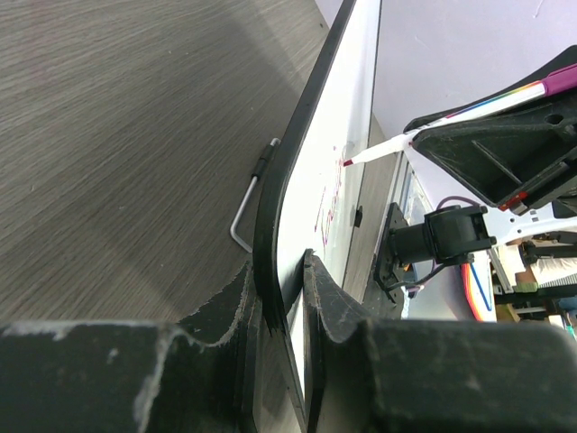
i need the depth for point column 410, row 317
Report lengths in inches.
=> 23.8 in
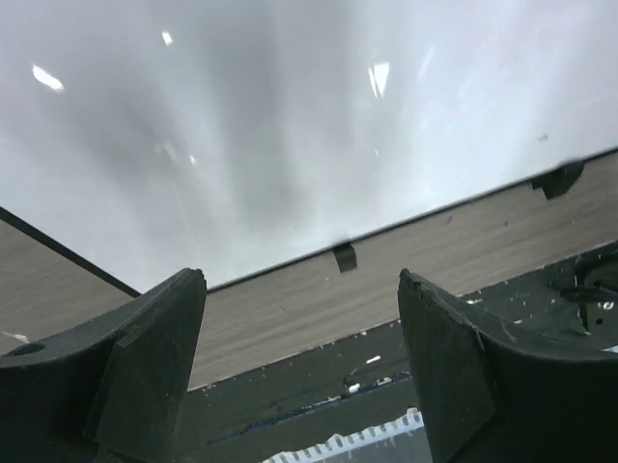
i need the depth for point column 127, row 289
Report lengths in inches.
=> 9.3 in
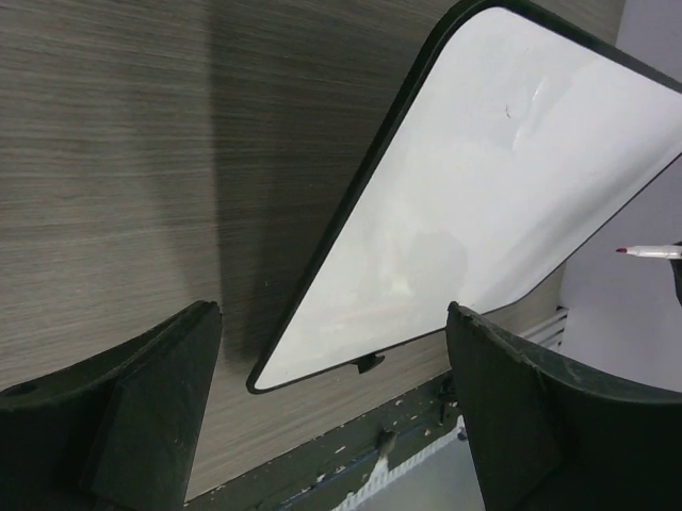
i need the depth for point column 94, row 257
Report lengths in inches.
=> 9.6 in
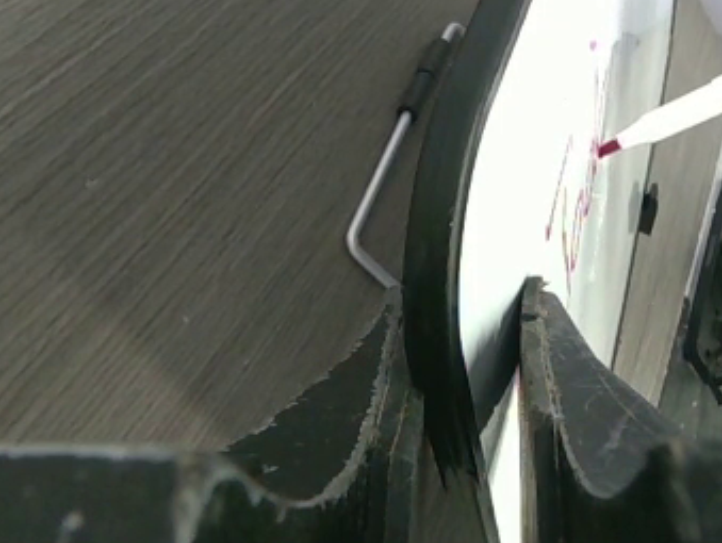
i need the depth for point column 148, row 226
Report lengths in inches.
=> 10.7 in
